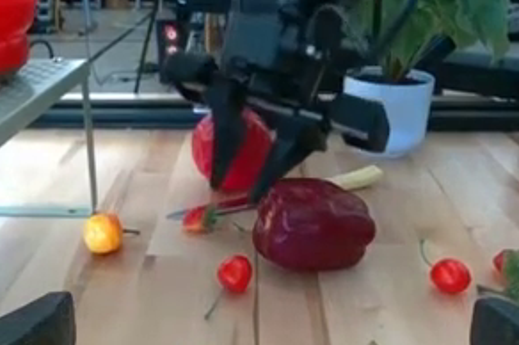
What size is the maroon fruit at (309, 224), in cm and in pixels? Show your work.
Physical size ≈ 8.8 cm
Edge pixels: (255, 224), (374, 224)
Size in the image = 374 - 255 = 119 px
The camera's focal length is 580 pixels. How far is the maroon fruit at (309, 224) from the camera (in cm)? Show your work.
Depth = focal length × physical size / size in the image = 580 × 8.8 / 119 = 42.9 cm
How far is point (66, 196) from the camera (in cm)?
55.1
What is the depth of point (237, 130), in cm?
41.6
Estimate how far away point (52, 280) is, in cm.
42.5
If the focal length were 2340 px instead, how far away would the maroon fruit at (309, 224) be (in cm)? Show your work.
Depth = focal length × physical size / size in the image = 2340 × 8.8 / 119 = 173.0 cm
